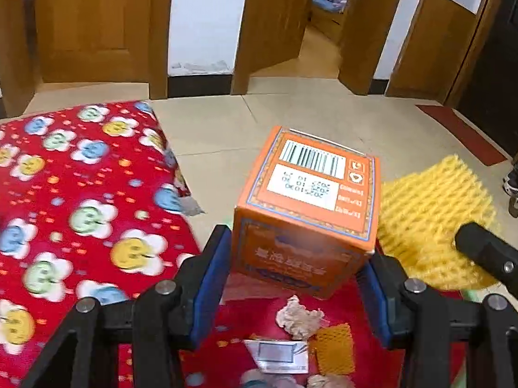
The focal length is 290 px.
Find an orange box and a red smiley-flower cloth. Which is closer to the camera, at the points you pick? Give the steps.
Orange box: pixel (306, 212), depth ≈ 8.2 cm
Red smiley-flower cloth: pixel (88, 191), depth ≈ 19.3 cm
Comparison: 8.2 < 19.3
Closer to the camera: orange box
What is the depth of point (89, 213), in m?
0.177
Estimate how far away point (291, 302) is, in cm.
39.9
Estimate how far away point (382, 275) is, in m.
0.079
